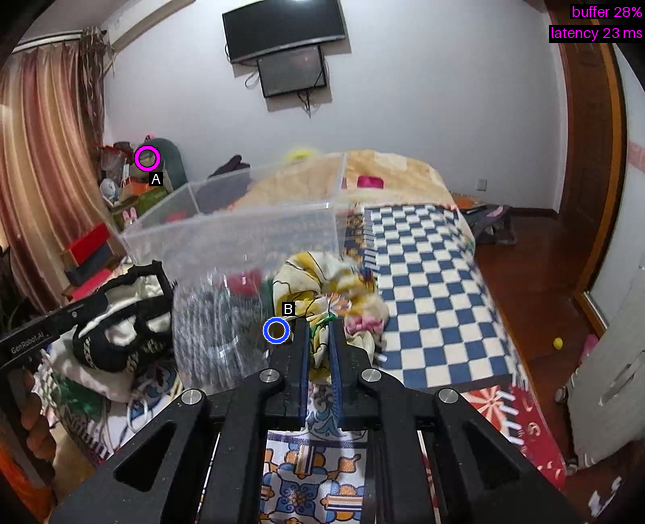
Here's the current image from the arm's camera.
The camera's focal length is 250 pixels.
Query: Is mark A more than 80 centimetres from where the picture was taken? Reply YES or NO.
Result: YES
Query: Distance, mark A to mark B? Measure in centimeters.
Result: 195.9 centimetres
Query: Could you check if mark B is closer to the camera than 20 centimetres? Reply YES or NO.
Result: YES
